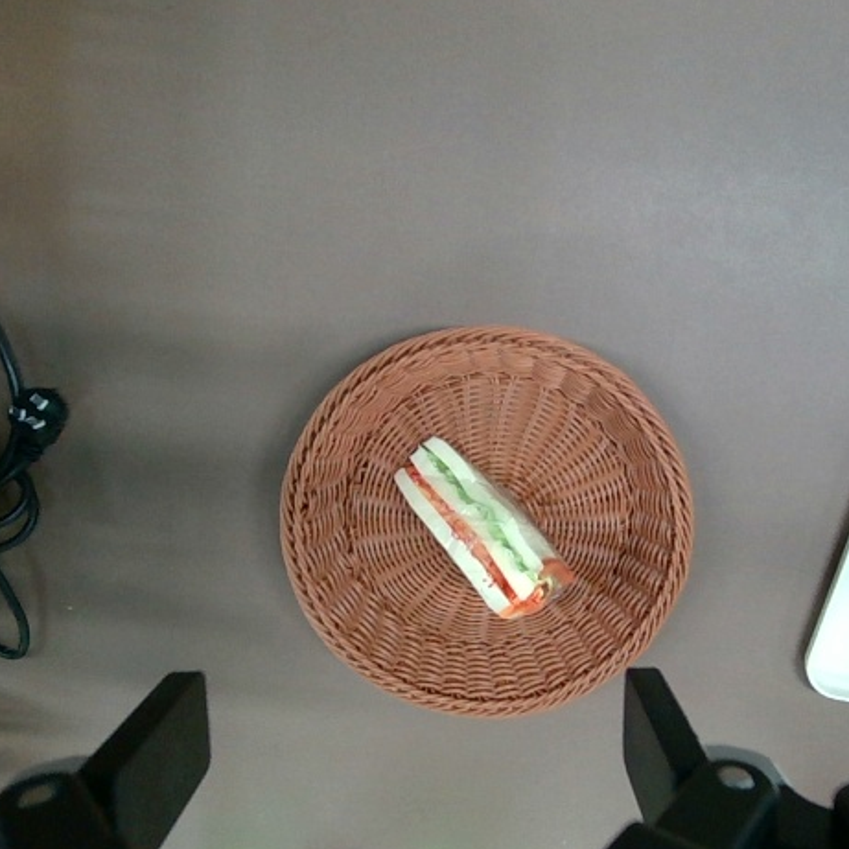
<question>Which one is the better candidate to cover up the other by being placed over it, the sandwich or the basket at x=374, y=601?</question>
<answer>the basket</answer>
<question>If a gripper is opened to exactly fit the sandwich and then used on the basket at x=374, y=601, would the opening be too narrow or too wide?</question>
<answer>too narrow</answer>
